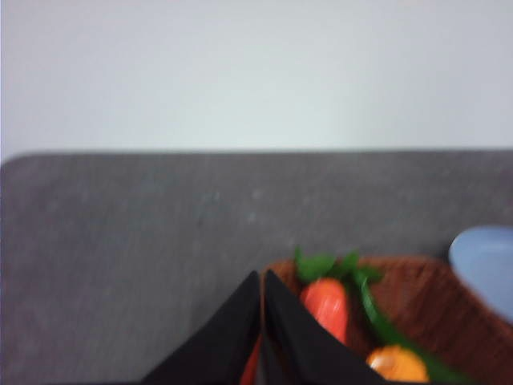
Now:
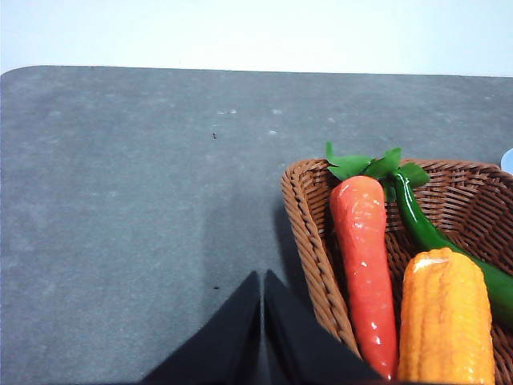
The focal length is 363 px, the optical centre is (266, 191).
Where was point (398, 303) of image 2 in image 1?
out of view
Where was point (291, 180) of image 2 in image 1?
hidden
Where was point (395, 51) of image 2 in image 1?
[361, 132]
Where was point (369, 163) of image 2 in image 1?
[332, 264]
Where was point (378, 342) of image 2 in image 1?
out of view
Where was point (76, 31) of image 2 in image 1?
[73, 122]
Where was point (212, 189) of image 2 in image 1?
[198, 281]
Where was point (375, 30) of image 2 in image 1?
[342, 115]
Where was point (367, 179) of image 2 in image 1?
[329, 282]
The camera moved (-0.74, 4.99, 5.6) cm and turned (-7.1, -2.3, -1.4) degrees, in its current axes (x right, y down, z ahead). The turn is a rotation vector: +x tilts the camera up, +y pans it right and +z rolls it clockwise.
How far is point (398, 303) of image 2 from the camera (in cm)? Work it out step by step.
In image 1: out of view, so can't triangulate
Depth by eye: about 25.3 cm
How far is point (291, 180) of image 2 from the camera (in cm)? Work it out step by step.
In image 1: hidden, so can't triangulate
Depth by eye: about 27.0 cm
